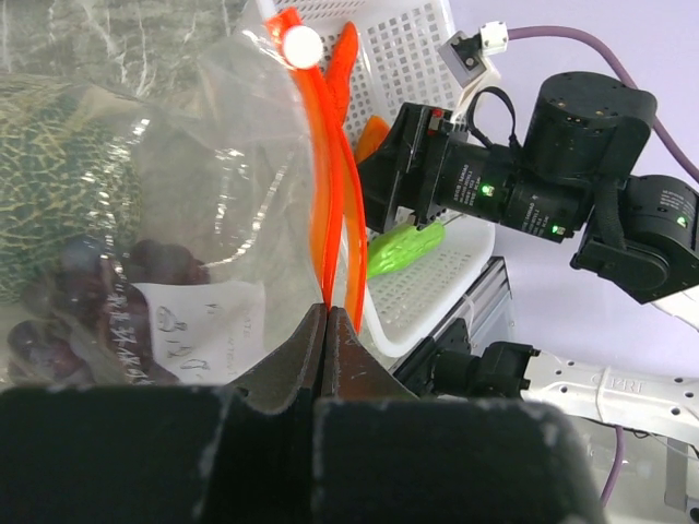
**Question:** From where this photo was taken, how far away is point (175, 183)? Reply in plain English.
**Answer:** Around 34.7 cm.

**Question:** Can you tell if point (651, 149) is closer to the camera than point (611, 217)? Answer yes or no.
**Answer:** no

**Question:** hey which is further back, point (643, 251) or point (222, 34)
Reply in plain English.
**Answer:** Point (222, 34), by depth.

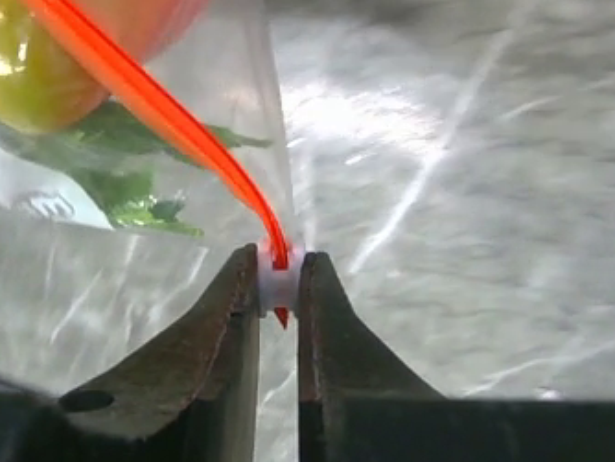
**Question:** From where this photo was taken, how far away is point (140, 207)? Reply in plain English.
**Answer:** Around 14.7 cm.

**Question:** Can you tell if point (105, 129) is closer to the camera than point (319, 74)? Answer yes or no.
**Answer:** yes

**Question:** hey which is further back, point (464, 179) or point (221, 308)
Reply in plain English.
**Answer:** Point (464, 179), by depth.

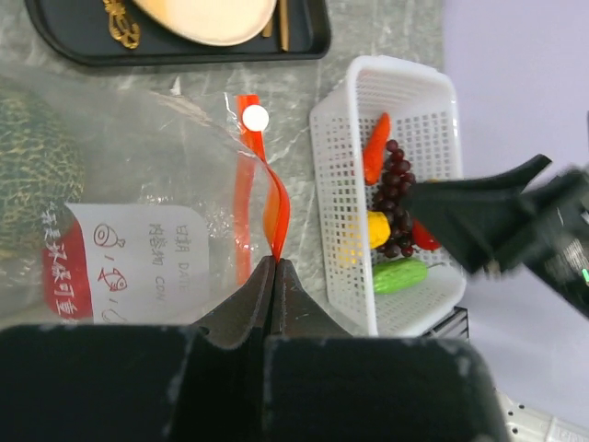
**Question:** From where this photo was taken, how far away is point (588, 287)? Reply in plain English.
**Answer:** Around 26.7 cm.

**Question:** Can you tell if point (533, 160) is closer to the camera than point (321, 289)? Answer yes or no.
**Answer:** yes

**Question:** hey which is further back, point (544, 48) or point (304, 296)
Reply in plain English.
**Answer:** Point (544, 48), by depth.

